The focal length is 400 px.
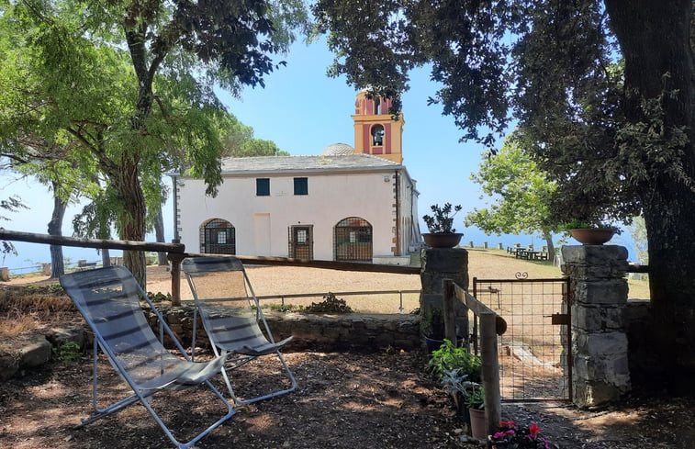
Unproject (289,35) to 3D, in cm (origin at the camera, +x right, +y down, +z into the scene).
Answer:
(-114, -374, 799)

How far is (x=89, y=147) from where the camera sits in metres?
6.65

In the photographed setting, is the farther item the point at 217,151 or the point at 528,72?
the point at 217,151

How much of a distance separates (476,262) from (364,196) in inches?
240

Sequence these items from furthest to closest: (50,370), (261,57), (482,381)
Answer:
(261,57), (50,370), (482,381)

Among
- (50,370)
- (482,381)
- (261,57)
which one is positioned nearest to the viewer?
(482,381)

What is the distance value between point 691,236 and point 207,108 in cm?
721

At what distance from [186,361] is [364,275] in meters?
14.2

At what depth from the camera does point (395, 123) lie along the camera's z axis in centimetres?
2375

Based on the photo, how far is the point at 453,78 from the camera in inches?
218

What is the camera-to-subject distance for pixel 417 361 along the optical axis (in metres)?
3.81

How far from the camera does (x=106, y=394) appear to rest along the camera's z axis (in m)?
3.00

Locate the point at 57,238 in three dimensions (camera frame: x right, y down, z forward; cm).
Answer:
(-271, 13, 377)

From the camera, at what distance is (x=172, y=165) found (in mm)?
7273

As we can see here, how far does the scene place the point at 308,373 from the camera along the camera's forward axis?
347 cm

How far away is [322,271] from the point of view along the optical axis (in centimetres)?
1814

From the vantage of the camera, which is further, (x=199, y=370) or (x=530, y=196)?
(x=530, y=196)

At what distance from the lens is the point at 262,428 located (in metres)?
2.48

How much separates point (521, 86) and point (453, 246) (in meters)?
2.88

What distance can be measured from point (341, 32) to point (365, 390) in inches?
189

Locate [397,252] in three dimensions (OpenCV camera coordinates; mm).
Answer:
(2308, 1282, 18828)

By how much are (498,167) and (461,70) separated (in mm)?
18930

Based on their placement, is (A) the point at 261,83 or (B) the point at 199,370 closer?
(B) the point at 199,370
